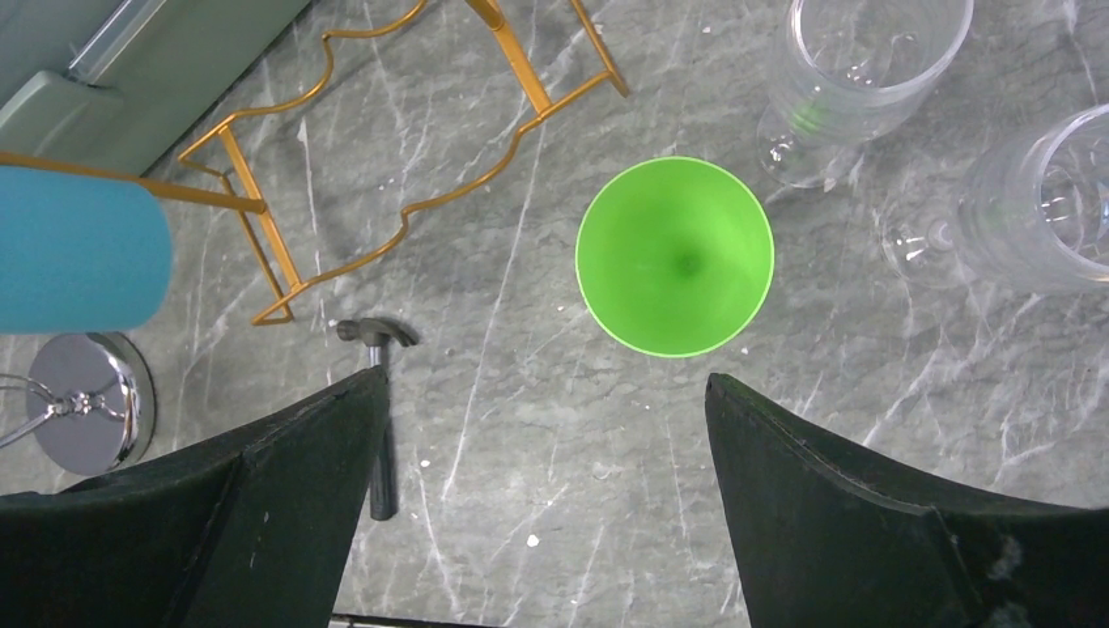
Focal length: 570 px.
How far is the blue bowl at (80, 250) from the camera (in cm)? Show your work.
True span: about 7.6 cm
Edges: (86, 177), (86, 331)
Span in pixels = 331 - 177 = 154 px
Distance from the camera = focal length * true span / span in pixels = 570 * 7.6 / 154 = 28.1 cm
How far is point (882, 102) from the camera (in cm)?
20.9
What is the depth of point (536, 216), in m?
0.427
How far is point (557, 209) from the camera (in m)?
0.423
